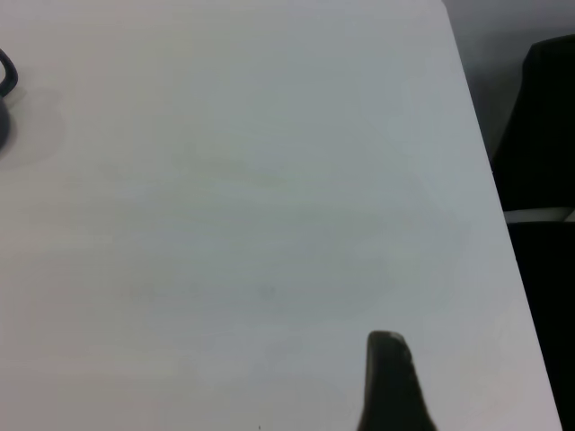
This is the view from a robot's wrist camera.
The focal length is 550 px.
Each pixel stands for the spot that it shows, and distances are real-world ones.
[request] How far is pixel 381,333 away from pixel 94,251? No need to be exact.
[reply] around 11 in
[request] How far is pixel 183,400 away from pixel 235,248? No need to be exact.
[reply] around 6 in
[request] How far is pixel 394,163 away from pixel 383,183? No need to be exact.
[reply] around 1 in
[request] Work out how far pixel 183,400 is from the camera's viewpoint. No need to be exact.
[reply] around 17 in
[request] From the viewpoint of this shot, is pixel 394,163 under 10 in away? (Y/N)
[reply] N
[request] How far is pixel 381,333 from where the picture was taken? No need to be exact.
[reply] around 19 in
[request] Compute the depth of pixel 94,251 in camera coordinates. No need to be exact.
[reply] around 20 in
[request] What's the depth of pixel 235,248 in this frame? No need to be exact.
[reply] around 20 in
